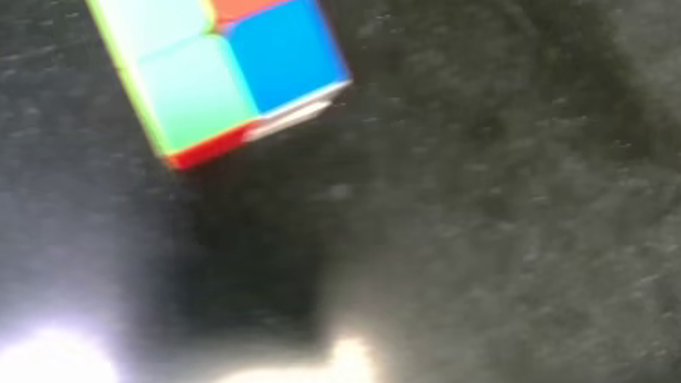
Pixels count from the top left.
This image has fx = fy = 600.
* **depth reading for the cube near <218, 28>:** 15 centimeters
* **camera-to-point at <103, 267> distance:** 18 centimeters
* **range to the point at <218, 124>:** 15 centimeters
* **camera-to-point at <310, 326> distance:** 19 centimeters
